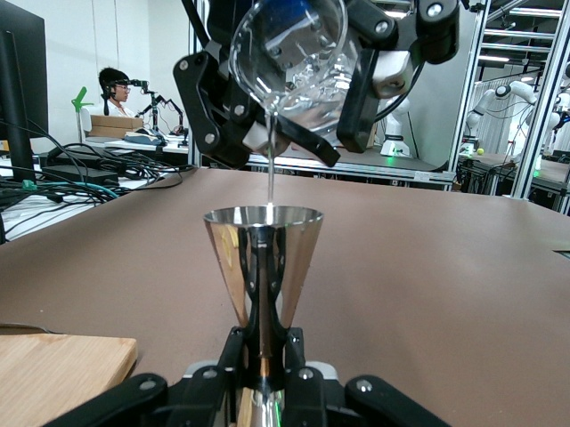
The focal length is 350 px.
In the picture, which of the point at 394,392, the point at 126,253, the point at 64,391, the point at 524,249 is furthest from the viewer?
the point at 524,249

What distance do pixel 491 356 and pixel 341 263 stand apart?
23.5 centimetres

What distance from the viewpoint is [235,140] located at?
8.86 inches

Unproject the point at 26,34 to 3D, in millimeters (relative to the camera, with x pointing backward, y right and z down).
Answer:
(-844, -643, -451)

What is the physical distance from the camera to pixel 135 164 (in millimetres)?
1038

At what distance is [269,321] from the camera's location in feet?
0.408

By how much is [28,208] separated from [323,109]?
2.279 feet

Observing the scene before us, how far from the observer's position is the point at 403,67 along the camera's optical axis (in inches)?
7.89

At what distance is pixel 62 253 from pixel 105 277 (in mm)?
114

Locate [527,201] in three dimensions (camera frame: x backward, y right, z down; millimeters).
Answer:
(-1199, 841, -56)

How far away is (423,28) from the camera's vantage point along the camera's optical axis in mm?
199

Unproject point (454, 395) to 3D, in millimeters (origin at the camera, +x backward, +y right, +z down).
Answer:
(-284, 138, 148)

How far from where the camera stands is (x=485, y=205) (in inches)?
42.05

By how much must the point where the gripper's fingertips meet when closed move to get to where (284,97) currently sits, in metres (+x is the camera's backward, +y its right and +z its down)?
(-0.038, 0.008, -0.133)

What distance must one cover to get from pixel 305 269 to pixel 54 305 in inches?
13.71

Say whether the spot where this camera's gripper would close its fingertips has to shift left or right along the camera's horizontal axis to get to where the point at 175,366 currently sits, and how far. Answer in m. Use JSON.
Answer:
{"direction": "left", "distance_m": 0.084}

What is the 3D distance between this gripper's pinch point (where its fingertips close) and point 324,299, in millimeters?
264

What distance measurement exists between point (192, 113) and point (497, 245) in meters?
0.672

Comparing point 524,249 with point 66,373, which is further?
point 524,249

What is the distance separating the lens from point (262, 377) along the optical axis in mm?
133

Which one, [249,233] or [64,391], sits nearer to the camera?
[249,233]

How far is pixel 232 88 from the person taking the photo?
234 millimetres

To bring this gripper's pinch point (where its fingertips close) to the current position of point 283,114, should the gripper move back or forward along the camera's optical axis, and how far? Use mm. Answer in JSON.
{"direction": "forward", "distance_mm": 39}

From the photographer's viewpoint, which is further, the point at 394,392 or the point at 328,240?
the point at 328,240

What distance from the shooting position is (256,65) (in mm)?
190

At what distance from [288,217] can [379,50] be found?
0.130m

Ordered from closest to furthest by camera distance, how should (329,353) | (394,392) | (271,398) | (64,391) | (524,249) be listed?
1. (394,392)
2. (271,398)
3. (64,391)
4. (329,353)
5. (524,249)
